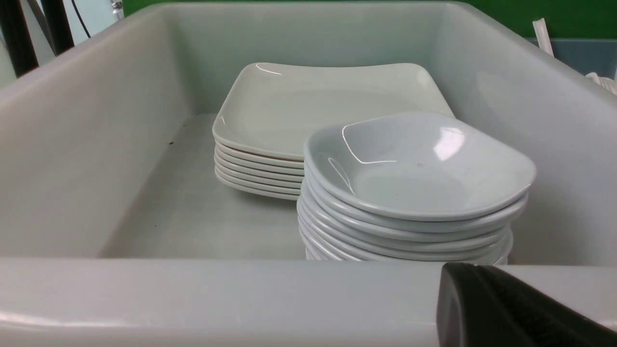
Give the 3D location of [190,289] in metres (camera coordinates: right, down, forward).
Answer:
(-0.036, 0.034, 0.133)

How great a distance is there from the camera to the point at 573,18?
0.602 m

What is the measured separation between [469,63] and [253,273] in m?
0.403

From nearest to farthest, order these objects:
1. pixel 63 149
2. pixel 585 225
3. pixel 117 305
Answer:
pixel 117 305
pixel 585 225
pixel 63 149

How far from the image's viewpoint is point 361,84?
0.538 metres

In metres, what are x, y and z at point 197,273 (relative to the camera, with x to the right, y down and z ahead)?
(-0.036, 0.030, 0.138)

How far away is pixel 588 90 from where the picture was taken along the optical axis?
282 mm

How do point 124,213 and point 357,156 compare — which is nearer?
point 357,156

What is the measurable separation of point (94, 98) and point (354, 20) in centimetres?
32.5

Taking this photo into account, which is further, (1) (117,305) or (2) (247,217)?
(2) (247,217)

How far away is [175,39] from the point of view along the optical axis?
0.550 m

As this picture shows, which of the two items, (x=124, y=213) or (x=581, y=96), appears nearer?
(x=581, y=96)

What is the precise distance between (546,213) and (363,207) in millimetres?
158

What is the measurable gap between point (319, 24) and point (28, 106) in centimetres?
36.0

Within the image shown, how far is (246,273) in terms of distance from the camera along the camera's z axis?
138mm

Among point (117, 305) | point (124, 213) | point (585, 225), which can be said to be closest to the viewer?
point (117, 305)

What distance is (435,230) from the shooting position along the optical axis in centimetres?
21.5

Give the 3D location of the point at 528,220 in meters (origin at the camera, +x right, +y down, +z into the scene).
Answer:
(0.161, 0.030, 0.323)

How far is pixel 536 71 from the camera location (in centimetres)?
33.6

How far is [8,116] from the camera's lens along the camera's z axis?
266mm

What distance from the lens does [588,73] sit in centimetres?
60.3

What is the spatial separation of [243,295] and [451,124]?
0.221m

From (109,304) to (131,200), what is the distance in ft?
0.998
